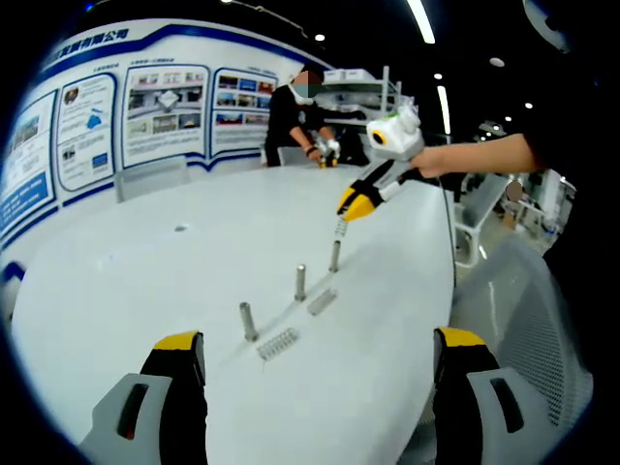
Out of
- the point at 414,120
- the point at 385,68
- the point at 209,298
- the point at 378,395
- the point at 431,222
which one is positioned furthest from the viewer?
the point at 385,68

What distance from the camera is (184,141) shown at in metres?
1.634

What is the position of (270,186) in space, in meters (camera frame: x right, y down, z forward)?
(-0.194, -0.224, 0.872)

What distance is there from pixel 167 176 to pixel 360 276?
1.021m

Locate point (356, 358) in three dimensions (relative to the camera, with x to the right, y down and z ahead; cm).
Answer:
(4.8, 14.3, 20.7)

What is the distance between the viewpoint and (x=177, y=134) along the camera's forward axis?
1532 mm

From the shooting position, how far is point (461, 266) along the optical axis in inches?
35.40

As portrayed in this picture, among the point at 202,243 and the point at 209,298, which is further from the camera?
the point at 202,243

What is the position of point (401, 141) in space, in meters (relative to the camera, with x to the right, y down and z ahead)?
(0.125, -0.137, 0.254)

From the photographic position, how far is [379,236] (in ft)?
1.645

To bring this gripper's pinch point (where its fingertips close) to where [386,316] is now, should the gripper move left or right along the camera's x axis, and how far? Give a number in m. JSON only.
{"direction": "right", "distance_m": 0.100}

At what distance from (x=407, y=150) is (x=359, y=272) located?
0.223 m

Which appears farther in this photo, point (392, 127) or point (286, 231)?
point (286, 231)

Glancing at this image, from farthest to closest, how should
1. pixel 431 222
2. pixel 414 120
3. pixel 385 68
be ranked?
pixel 385 68 → pixel 431 222 → pixel 414 120

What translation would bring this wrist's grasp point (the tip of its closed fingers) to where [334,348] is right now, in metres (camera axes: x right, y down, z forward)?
(0.020, 0.075, 0.106)

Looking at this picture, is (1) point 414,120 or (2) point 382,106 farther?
(2) point 382,106

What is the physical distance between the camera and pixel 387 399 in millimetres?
157

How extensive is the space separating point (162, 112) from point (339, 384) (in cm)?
230.1

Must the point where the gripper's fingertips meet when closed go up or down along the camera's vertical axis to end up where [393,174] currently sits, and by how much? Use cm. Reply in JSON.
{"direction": "up", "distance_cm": 15.2}

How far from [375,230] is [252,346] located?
42.9 cm

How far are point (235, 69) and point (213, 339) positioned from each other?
8.670ft

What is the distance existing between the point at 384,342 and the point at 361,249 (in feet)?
0.772

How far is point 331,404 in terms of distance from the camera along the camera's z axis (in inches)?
6.10

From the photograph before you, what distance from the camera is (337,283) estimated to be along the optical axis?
0.333 m

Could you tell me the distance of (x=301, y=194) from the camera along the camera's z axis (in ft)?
2.594

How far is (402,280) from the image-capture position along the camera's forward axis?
34.7 centimetres

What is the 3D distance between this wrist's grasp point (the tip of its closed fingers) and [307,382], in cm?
11.4
